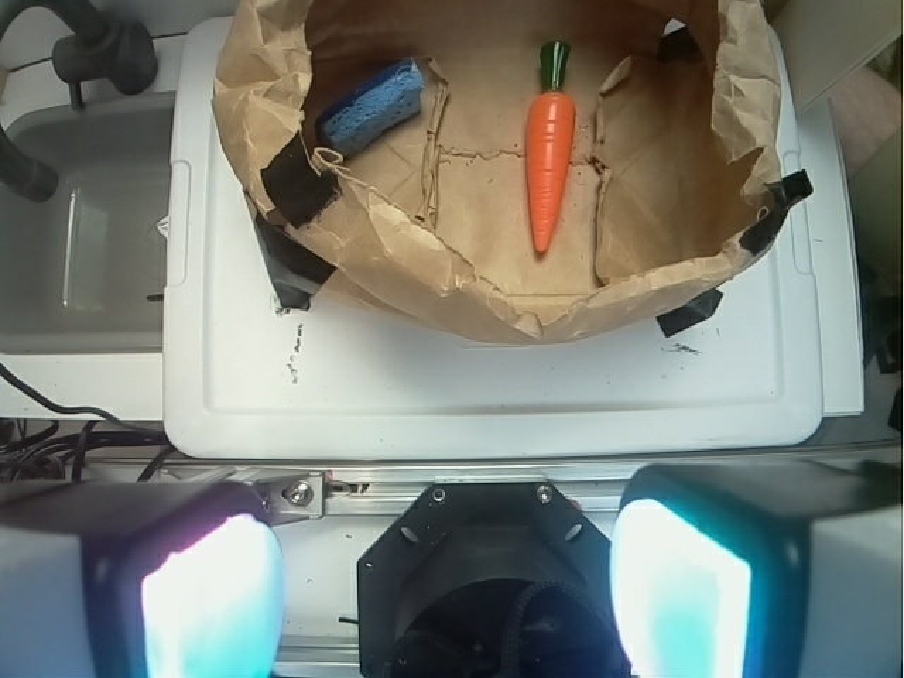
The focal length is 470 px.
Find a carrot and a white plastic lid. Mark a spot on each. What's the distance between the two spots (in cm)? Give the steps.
Carrot: at (548, 154), depth ≈ 26.8 cm
White plastic lid: at (480, 396), depth ≈ 27.9 cm
Offset across the image ≈ 14.7 cm
Depth offset = 27.9 − 26.8 = 1.1 cm
Total distance = √(offset across the image² + depth offset²) = √(14.7² + 1.1²) = 14.7 cm
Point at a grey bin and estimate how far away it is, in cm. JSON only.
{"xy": [78, 225], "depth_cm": 32.0}
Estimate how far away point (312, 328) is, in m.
0.28
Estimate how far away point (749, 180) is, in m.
0.18
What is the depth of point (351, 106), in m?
0.27
